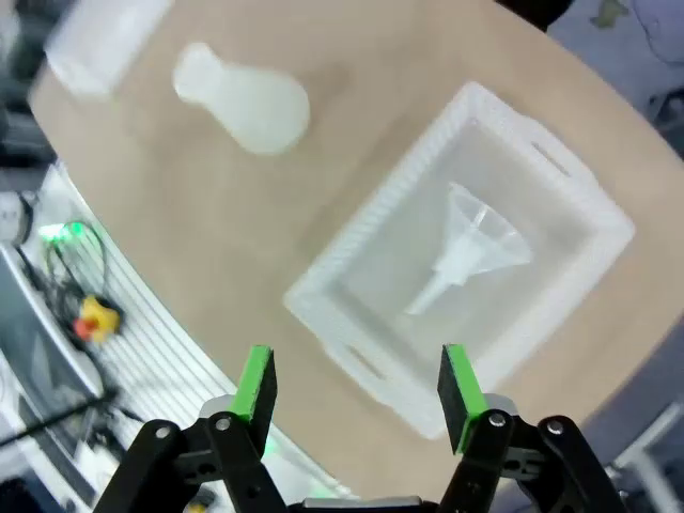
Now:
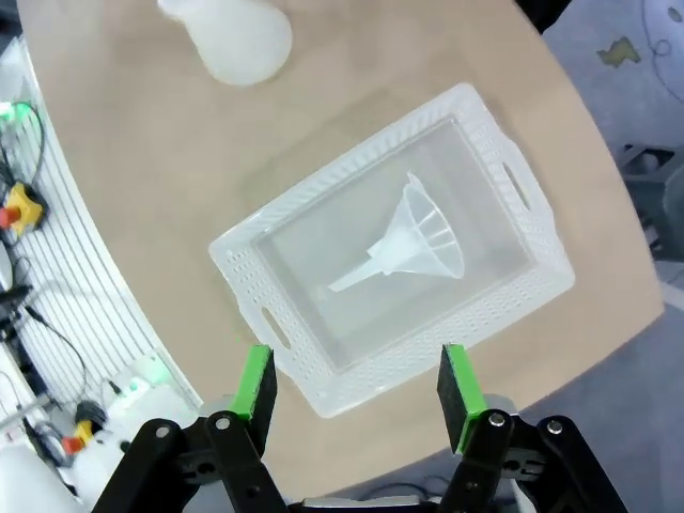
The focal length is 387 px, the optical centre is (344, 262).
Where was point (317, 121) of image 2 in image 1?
[353, 161]
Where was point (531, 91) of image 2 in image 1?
[534, 70]
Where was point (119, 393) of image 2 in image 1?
hidden
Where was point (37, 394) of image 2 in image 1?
hidden
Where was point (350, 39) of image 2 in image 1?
[358, 79]
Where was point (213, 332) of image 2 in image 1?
[309, 385]
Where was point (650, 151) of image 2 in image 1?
[673, 95]
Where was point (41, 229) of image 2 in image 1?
[120, 333]
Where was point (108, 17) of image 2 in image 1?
[134, 123]
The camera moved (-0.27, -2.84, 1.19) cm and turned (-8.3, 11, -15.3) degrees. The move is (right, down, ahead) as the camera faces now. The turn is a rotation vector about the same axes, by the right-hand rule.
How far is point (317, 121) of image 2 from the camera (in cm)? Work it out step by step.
Same point in image 1: (353, 161)
Lens distortion: too large to triangulate
Estimated depth ≈ 39.7 cm
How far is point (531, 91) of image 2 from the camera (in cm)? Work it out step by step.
Same point in image 1: (534, 70)
Lens distortion: too large to triangulate
Estimated depth ≈ 36.3 cm
